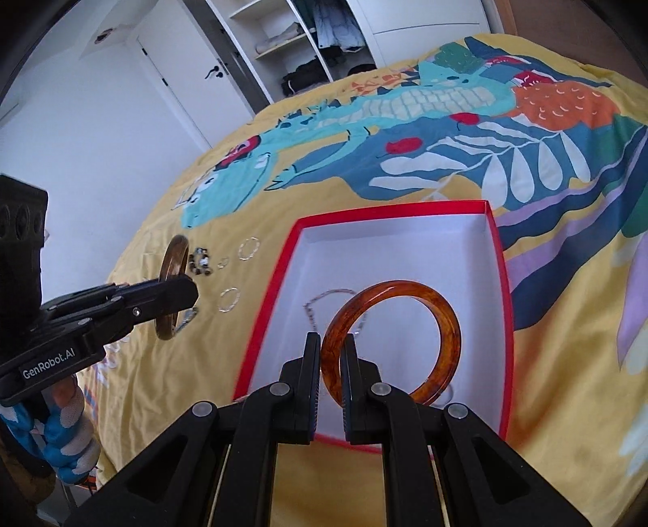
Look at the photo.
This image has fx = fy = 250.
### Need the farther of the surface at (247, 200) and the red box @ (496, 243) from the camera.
The surface at (247, 200).

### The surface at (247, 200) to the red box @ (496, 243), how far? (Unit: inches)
16.8 inches.

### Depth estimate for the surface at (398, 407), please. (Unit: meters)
0.069 meters.

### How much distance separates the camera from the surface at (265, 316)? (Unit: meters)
0.227 meters.

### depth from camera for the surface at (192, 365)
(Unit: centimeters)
27.3 centimeters.

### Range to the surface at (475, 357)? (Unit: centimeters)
15.9 centimeters.

